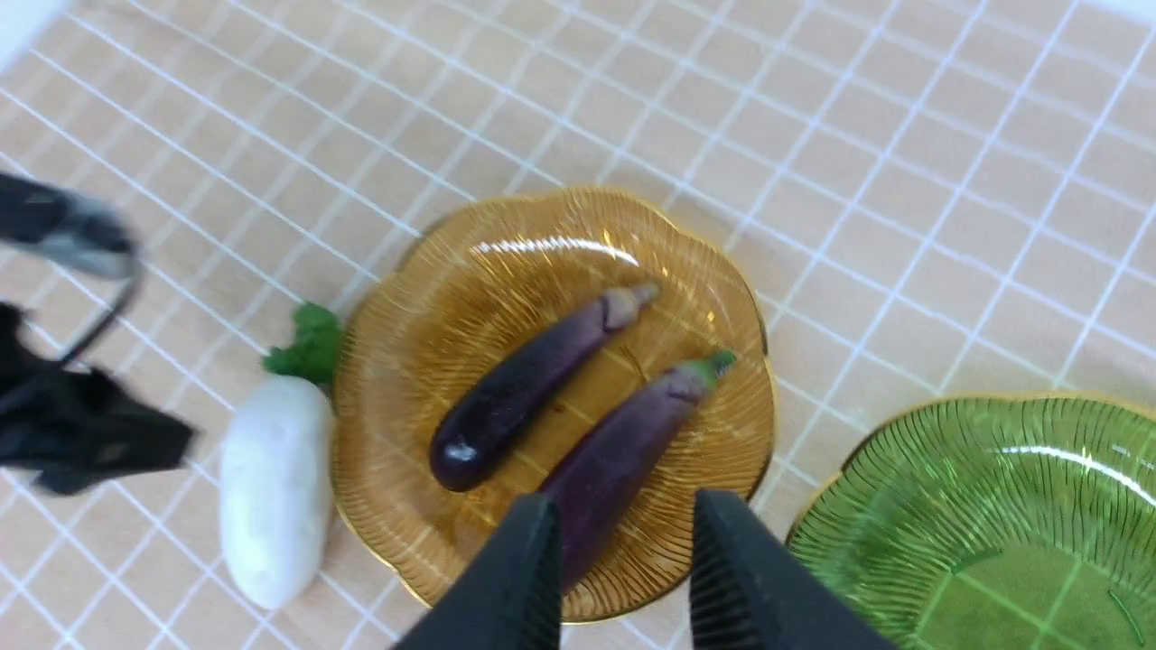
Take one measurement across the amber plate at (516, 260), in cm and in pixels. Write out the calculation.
True size ~ 24.1 cm
Opposite edges: (335, 391), (773, 416)
Size in pixels = sqrt((773 - 335)**2 + (416 - 391)**2) = 439 px
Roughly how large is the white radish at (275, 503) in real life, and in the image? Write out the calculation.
True size ~ 12.5 cm
Opposite edges: (273, 609), (279, 376)
Size in pixels = sqrt((279 - 273)**2 + (609 - 376)**2) = 233 px
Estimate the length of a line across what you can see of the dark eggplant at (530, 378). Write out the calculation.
True size ~ 14.6 cm
Opposite edges: (436, 479), (616, 287)
Size in pixels = sqrt((616 - 436)**2 + (479 - 287)**2) = 263 px
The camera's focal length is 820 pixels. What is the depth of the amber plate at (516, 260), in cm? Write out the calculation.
Distance = focal length * true size / size in pixels = 820 * 24.1 / 439 = 45.0 cm
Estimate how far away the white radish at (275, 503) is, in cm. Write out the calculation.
Distance = focal length * true size / size in pixels = 820 * 12.5 / 233 = 44.0 cm
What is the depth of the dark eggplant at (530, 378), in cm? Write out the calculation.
Distance = focal length * true size / size in pixels = 820 * 14.6 / 263 = 45.5 cm
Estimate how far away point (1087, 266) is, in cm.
45.7
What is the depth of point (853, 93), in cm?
51.3
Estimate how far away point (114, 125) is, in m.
0.608
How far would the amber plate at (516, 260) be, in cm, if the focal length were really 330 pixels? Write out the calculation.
Distance = focal length * true size / size in pixels = 330 * 24.1 / 439 = 18.1 cm
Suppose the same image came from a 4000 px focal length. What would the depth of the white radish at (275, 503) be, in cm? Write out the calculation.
Distance = focal length * true size / size in pixels = 4000 * 12.5 / 233 = 214.6 cm
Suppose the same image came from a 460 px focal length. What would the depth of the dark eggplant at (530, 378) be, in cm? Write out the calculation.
Distance = focal length * true size / size in pixels = 460 * 14.6 / 263 = 25.5 cm
